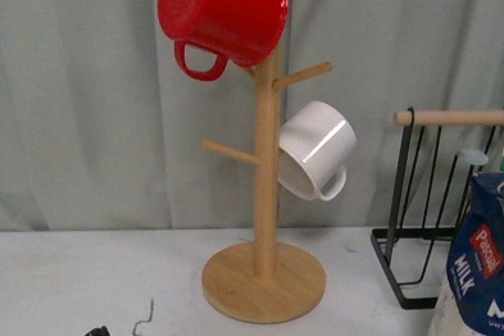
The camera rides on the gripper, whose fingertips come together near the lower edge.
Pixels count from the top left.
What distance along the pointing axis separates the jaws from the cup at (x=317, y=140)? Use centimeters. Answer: Something like 35.5 cm.
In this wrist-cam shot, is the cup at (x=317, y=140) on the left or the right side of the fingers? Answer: Right, that's it.
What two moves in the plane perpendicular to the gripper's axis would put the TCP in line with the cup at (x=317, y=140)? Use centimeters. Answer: You'd move 3.9 cm to the right and 9.3 cm down.
